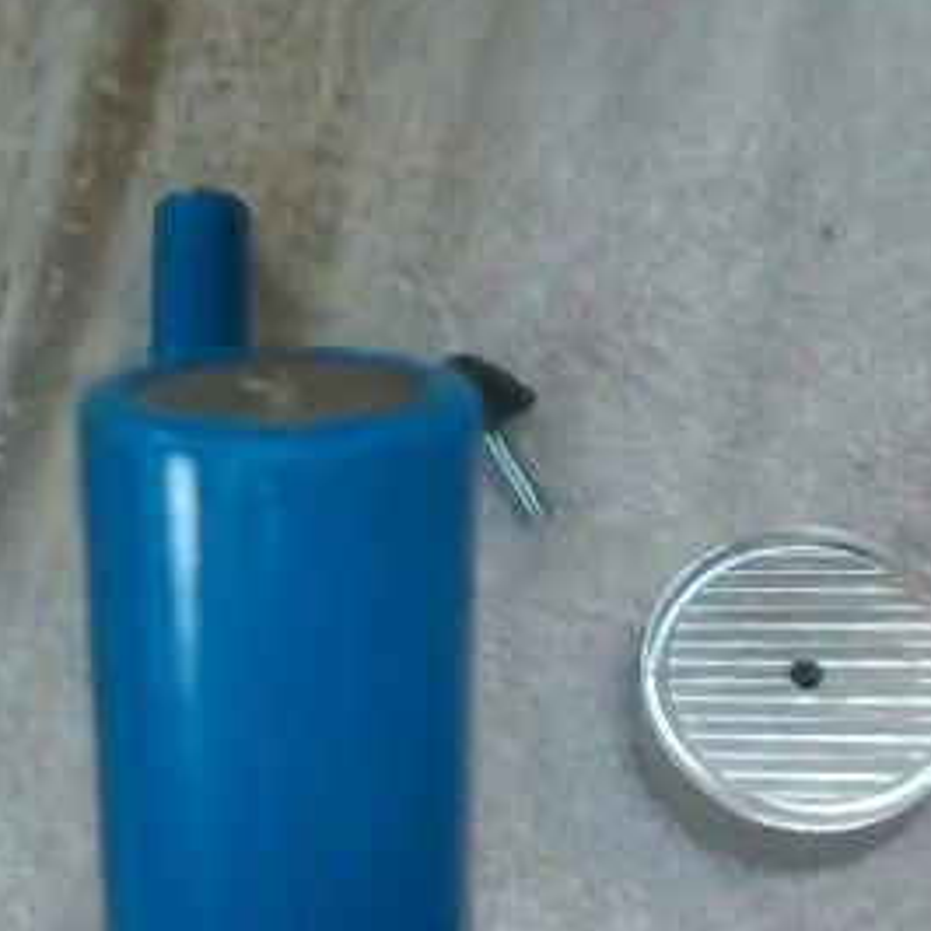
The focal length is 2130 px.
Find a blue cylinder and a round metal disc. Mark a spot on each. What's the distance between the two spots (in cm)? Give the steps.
Blue cylinder: at (281, 495), depth ≈ 7.6 cm
Round metal disc: at (803, 680), depth ≈ 33.0 cm
Gap across the image ≈ 9.4 cm
Depth gap = 33.0 − 7.6 = 25.4 cm
Total distance = √(gap across the image² + depth gap²) = √(9.4² + 25.4²) = 27.1 cm
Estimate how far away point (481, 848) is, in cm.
35.5
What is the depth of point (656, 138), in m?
0.40
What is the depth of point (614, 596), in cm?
36.7
